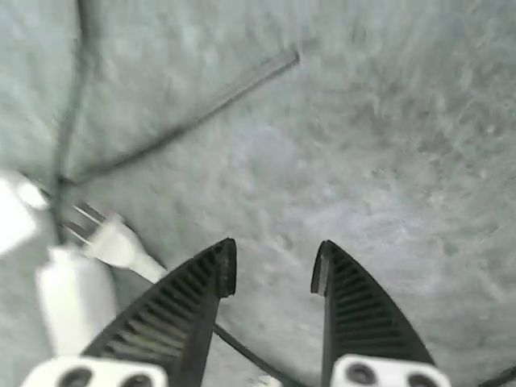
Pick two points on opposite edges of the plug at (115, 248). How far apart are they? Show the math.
Physical span ≈ 2.2 cm
Edge pixels: (109, 264), (125, 224)
Span in the image = √((125 - 109)² + (264 - 224)²) = 43 px
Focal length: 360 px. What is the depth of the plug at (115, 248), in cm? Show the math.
Depth = focal length · physical span / span in the image = 360 · 2.2 / 43 = 18.4 cm
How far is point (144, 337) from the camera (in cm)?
7.9
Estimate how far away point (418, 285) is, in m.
0.188
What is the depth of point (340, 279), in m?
0.112
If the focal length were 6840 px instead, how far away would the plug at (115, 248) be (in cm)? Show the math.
Depth = focal length · physical span / span in the image = 6840 · 2.2 / 43 = 350.0 cm
